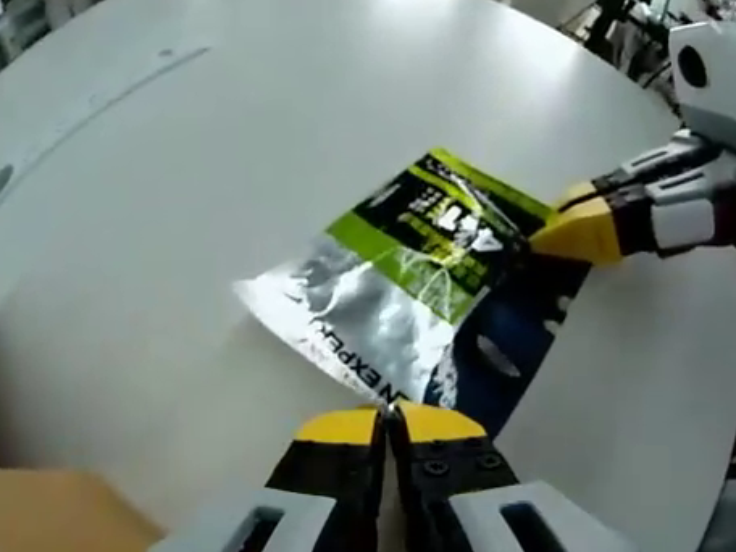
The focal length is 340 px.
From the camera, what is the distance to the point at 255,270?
0.158 metres

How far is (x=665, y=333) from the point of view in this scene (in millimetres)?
158

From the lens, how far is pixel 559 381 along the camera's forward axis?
14.3 centimetres

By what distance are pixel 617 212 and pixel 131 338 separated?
23.5 cm

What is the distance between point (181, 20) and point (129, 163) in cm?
27.5

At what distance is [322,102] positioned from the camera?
21.8cm

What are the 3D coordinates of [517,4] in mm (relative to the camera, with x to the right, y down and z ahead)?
(915, -1710, 1494)

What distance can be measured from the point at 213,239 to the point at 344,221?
0.069 meters

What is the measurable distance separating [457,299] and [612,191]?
0.099 meters

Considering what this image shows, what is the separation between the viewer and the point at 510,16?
14.39 inches

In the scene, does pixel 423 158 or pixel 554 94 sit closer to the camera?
pixel 423 158

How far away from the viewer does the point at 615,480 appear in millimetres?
119

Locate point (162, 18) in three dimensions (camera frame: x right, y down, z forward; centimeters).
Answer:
(-29.0, -33.7, 29.9)

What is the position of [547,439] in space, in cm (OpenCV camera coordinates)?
(8.2, 7.8, 13.1)

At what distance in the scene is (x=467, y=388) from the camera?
5.35 inches

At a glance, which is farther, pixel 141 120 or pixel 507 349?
pixel 141 120

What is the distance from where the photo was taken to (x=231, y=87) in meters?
0.221

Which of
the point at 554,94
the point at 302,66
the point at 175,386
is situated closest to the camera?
the point at 175,386

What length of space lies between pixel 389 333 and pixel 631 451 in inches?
5.96

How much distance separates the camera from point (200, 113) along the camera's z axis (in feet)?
0.676

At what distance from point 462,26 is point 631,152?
240 mm

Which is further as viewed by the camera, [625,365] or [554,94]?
[554,94]

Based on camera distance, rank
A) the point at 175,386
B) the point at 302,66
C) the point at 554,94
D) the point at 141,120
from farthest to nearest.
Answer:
the point at 554,94
the point at 302,66
the point at 141,120
the point at 175,386
